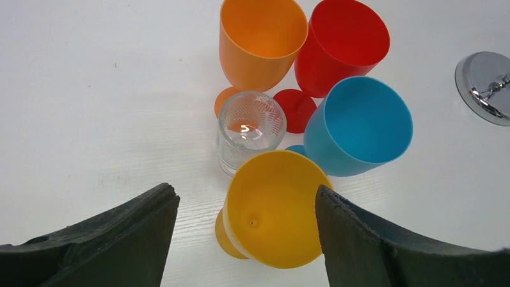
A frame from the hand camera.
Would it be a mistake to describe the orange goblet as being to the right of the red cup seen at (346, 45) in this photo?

yes

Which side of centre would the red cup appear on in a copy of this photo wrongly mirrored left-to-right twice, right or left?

right

